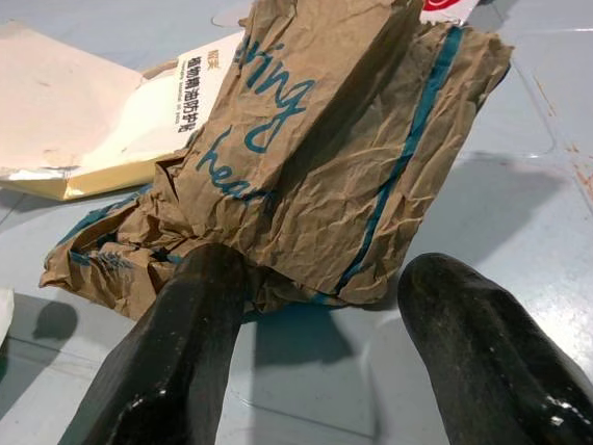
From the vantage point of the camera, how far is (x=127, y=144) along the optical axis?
17.9cm

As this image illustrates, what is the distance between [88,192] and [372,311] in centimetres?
12.5

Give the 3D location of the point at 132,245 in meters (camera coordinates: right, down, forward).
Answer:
(-0.049, 0.007, 0.125)

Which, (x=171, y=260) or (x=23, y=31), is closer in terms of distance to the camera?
(x=171, y=260)

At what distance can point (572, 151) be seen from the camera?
5.47 inches

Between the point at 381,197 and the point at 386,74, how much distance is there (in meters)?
0.03

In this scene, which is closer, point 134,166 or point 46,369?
point 46,369

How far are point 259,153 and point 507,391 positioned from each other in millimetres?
70

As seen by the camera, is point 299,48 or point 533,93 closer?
point 299,48

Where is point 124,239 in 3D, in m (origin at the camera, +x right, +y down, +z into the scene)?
(-0.053, 0.005, 0.128)

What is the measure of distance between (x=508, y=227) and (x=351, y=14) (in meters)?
0.07

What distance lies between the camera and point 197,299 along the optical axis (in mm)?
78

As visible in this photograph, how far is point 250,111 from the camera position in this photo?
0.354 ft

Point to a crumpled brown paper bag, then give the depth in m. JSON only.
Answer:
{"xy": [342, 160], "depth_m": 0.102}

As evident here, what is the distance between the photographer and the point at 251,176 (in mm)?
100

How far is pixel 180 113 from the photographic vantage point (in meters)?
0.19

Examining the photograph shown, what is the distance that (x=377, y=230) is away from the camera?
105 millimetres

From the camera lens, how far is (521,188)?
0.13m
